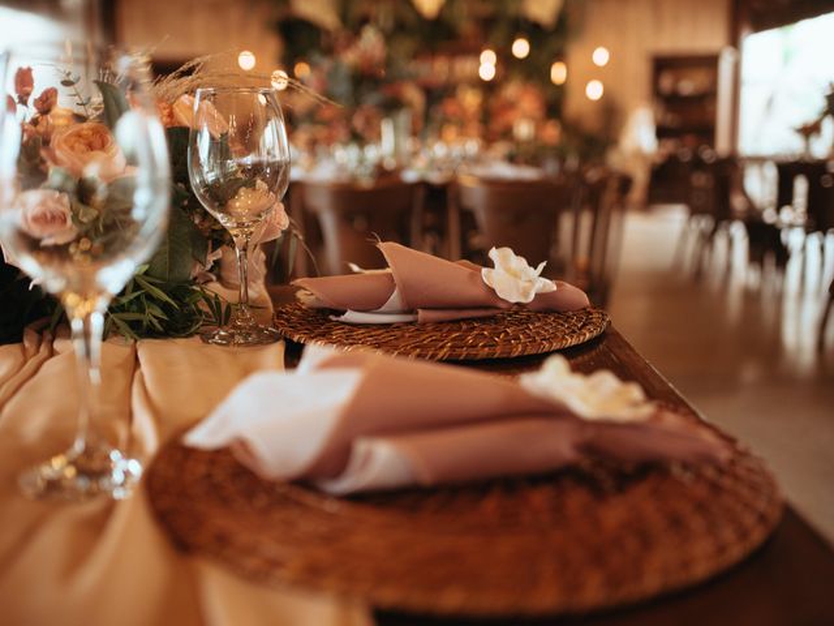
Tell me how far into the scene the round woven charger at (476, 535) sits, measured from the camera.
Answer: roughly 69.6 centimetres
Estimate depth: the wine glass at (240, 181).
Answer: roughly 103.3 centimetres
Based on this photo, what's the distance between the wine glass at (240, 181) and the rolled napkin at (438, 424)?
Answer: roughly 35.2 centimetres
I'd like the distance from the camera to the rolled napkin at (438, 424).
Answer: roughly 75.8 centimetres
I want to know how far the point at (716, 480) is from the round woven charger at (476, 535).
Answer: roughly 14.5 centimetres
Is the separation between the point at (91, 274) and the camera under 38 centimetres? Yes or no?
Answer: no
